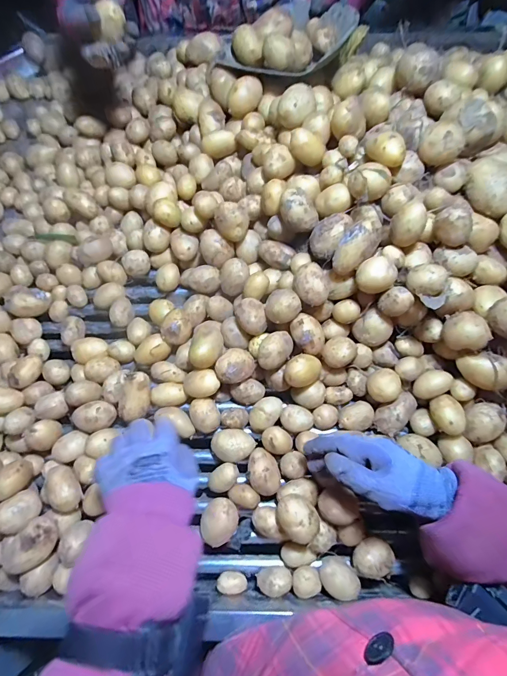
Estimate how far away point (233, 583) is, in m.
0.379
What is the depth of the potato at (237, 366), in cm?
44.3
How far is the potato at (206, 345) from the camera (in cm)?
45.0
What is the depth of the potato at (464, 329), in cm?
38.8
